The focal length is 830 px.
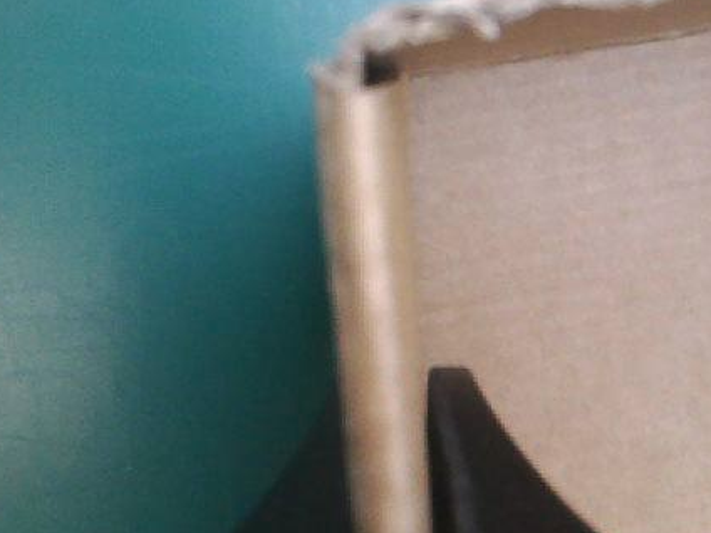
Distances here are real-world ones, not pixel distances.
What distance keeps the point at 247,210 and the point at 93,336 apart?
0.041m

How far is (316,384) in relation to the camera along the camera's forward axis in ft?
0.587

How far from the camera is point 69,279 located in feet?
0.574

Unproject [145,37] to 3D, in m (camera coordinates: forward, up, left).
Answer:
(0.166, 0.046, 0.042)

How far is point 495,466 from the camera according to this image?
0.089 meters

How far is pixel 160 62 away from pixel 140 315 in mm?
52

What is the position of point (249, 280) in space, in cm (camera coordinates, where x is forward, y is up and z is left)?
(17.5, -0.3, 2.2)

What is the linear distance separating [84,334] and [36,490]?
0.036 meters

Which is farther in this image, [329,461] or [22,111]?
[22,111]

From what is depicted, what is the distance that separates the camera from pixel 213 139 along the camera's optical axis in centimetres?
16.9

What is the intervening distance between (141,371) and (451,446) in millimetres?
102

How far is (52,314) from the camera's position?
0.579ft

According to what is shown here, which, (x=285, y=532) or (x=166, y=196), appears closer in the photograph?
(x=285, y=532)

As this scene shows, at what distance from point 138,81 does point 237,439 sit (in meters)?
0.078

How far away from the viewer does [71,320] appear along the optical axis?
177 mm

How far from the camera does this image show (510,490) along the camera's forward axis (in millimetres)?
84

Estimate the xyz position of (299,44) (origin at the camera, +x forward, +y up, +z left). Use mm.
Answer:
(165, 45, 11)

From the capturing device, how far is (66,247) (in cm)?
17.4

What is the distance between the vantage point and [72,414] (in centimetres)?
18.1

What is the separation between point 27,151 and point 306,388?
7.4 cm
